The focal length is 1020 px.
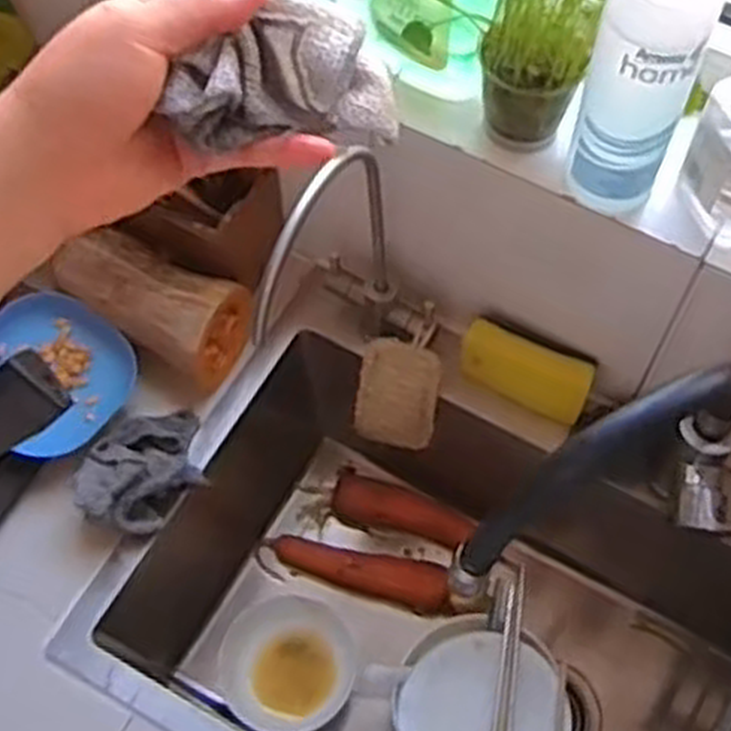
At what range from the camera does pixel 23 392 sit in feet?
1.303

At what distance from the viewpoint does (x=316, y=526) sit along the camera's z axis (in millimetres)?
1115

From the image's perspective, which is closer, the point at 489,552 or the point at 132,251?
the point at 489,552

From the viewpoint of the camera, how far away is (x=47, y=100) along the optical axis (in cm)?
36.7

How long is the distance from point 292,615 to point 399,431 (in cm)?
24.7

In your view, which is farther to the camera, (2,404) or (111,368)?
(111,368)

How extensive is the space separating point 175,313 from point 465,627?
15.68 inches

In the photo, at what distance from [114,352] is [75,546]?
165 mm

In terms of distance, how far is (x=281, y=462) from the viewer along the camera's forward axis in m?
1.089

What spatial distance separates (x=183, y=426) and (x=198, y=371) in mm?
61

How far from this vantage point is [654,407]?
523mm

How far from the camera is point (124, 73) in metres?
0.373

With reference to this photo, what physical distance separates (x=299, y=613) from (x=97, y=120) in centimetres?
73.2

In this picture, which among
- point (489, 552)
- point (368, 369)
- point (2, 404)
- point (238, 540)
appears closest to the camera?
point (2, 404)

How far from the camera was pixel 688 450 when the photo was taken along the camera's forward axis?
2.567ft

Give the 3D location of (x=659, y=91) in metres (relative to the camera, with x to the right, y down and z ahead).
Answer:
(0.180, -0.167, 0.613)

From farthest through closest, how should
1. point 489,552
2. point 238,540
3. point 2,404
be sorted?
point 238,540 > point 489,552 > point 2,404

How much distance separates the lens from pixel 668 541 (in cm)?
109.1

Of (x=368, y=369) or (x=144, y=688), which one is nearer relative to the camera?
(x=144, y=688)

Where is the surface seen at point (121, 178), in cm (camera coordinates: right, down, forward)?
(-9.2, -7.1, 39.4)

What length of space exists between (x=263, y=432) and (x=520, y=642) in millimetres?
340

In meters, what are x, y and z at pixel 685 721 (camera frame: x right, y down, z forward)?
(0.359, 0.399, 1.136)

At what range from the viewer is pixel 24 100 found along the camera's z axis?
36.8cm
